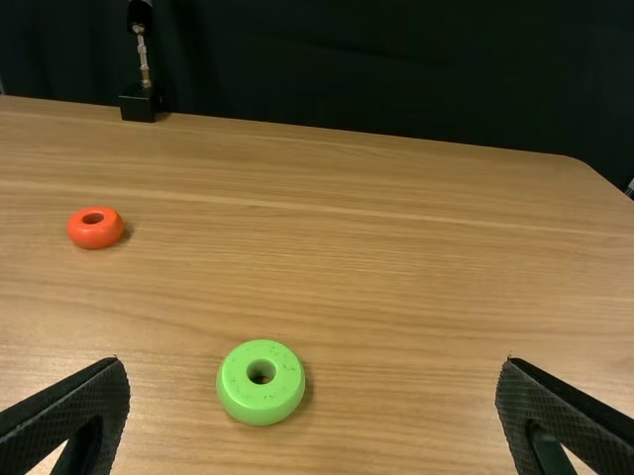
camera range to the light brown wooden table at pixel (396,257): 36.5 centimetres
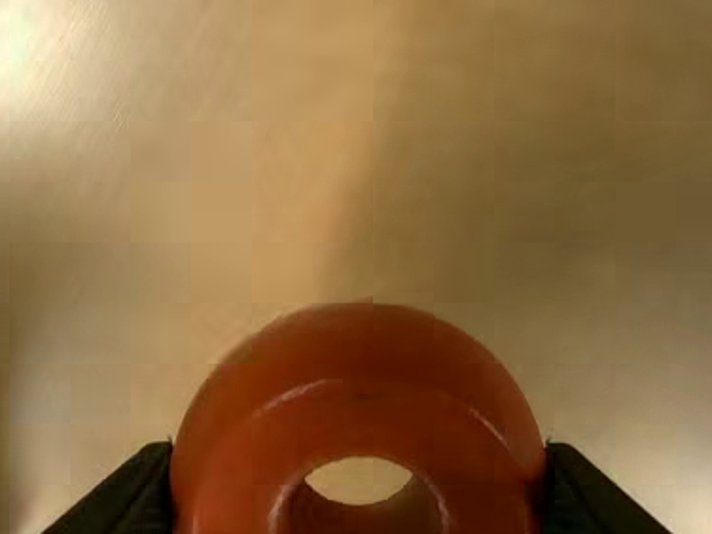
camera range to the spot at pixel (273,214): 12.2 centimetres
